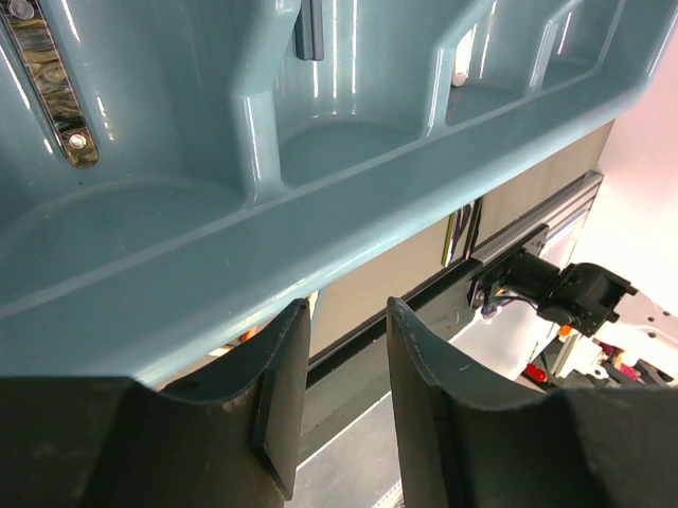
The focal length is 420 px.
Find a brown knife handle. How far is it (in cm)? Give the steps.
Pixel: (48, 89)
Edges: (34, 87), (67, 74)
Apparent span = sqrt((67 - 34)^2 + (87 - 74)^2) = 35 px
True span ≈ 1.2 cm
Distance = focal length * true span / apparent span = 420 * 1.2 / 35 = 14.4 cm
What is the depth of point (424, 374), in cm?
8.0
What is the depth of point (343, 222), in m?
0.19
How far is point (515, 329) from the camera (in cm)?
83.6
